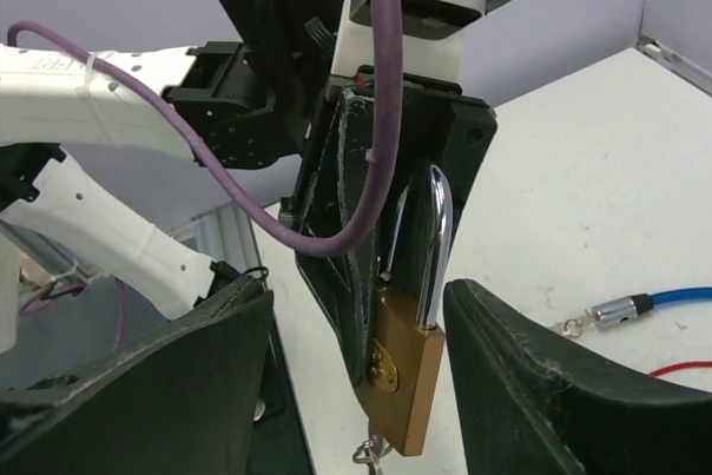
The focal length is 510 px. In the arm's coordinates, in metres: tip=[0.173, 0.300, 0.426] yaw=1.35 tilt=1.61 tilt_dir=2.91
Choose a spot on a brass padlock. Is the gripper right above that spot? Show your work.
Brass padlock: pixel (395, 394)
Where the gripper would land: (399, 381)
Error right in the picture ≈ -0.004 m
Error up in the picture ≈ -0.001 m
Picture right, in the arm's axes = (cos(yaw), sin(yaw)) = (cos(1.35), sin(1.35)) = (0.219, 0.976)
Picture up, in the arm's axes = (-sin(yaw), cos(yaw)) = (-0.976, 0.219)
Move = error right · picture right + error up · picture up = -0.004 · (0.219, 0.976) + (-0.001) · (-0.976, 0.219) = (0.000, -0.004) m
Goal = tip + move = (0.173, 0.300) + (0.000, -0.004) = (0.173, 0.296) m
Distance to move = √(0.000² + (-0.004)²) = 0.004 m
Lined up (within 0.02 m)? 0.004 < 0.02, so yes
